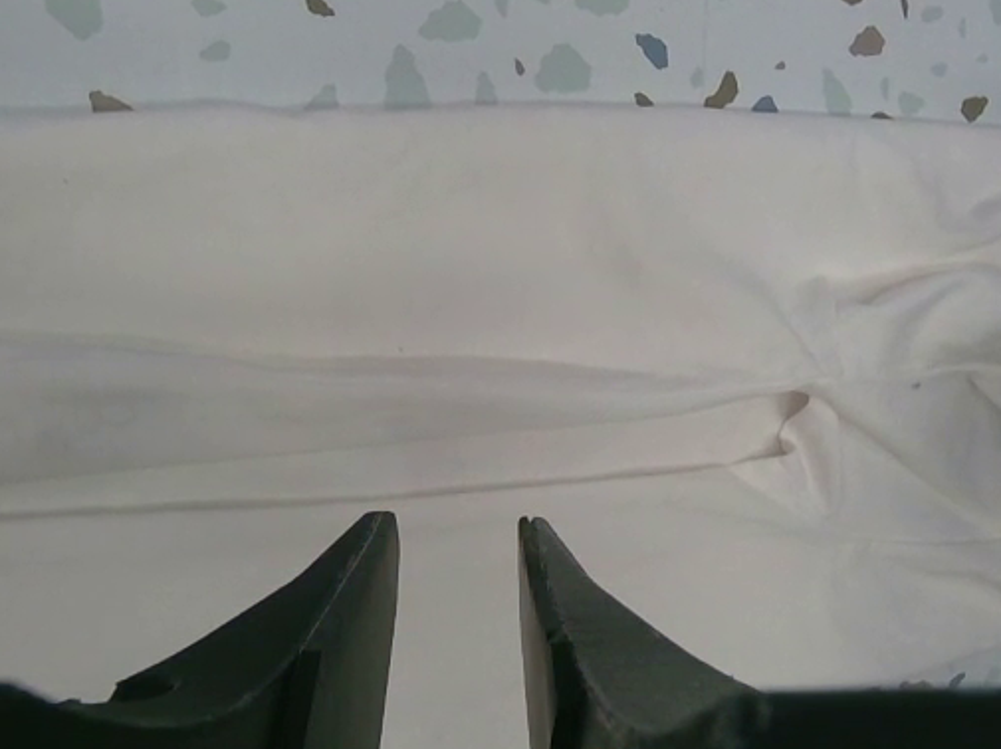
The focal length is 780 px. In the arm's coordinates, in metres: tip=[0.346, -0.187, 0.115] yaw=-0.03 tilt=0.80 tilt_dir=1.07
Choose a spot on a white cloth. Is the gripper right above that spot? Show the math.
White cloth: at (730, 345)
Where the gripper would land: (326, 434)
Error right in the picture ≈ 0.153 m
Error up in the picture ≈ 0.025 m
Picture right, in the arm's axes = (cos(yaw), sin(yaw)) = (cos(-0.03), sin(-0.03)) = (1.000, -0.030)
Picture up, in the arm's axes = (-sin(yaw), cos(yaw)) = (0.030, 1.000)
Move = error right × picture right + error up × picture up = 0.153 × (1.000, -0.030) + 0.025 × (0.030, 1.000) = (0.154, 0.020) m
Target = tip + move = (0.346, -0.187) + (0.154, 0.020) = (0.500, -0.167) m
Length of the move = √(0.154² + 0.020²) = 0.155 m
Lined up (within 0.02 m)? 0.155 ≥ 0.02, so no
